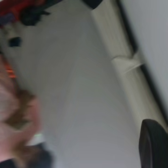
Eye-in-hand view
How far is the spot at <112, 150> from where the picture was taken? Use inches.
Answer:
53.1 in
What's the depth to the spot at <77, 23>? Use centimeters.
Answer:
130.9 cm
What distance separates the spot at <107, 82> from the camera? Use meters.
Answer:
1.305 m
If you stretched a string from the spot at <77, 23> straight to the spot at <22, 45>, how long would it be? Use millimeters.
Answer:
387 mm
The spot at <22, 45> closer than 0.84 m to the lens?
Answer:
Nope
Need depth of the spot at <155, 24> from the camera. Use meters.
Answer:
0.865 m
